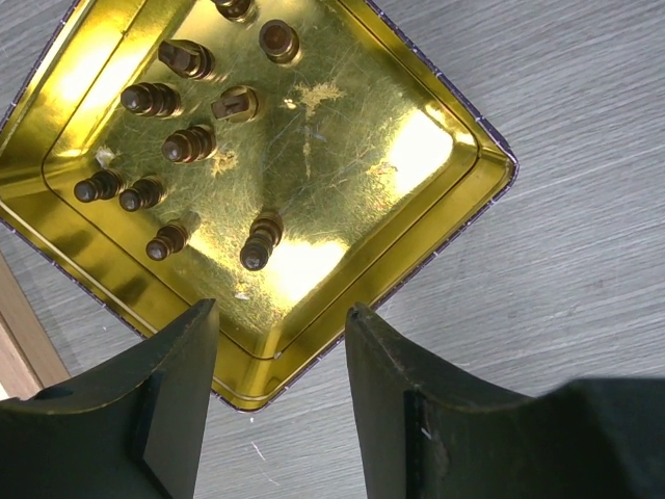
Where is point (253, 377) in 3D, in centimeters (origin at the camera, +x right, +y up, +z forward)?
(-4.3, -6.9, 23.9)

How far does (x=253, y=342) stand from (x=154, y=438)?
18.6 centimetres

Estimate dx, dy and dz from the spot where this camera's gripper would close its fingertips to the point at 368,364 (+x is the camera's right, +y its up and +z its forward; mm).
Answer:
(26, -7, -42)

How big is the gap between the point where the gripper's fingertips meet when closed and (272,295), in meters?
0.10

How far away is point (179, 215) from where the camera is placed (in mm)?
236

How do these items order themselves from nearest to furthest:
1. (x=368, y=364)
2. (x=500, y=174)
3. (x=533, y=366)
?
(x=368, y=364) < (x=500, y=174) < (x=533, y=366)

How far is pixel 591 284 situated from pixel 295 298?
158 millimetres

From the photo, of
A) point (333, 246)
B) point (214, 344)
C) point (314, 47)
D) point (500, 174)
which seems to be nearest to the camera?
point (214, 344)

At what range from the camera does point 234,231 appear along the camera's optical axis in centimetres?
23.9

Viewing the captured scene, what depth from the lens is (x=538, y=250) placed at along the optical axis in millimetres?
245

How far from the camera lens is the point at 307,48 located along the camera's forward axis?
21.1 cm

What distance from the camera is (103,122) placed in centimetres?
22.1

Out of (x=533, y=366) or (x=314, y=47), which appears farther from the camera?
(x=533, y=366)

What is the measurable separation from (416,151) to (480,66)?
0.05 meters

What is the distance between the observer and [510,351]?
264 millimetres

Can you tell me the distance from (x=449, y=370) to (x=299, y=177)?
15.8 centimetres

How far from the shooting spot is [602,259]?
0.25 metres

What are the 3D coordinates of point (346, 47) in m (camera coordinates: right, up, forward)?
(0.006, 0.094, 0.211)

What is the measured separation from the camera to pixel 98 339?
0.870 feet

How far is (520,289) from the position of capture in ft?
0.83

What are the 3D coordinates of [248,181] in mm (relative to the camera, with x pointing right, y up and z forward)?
(-44, 35, 230)

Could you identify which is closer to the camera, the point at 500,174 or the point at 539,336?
the point at 500,174

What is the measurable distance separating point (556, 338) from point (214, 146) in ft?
0.70

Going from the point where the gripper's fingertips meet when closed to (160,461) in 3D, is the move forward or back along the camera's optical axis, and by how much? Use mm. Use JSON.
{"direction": "back", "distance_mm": 69}

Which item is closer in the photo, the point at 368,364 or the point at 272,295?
the point at 368,364

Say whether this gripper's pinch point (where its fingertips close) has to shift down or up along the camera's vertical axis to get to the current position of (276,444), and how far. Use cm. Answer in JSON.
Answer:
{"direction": "down", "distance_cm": 10.6}

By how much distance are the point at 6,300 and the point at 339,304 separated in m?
0.19
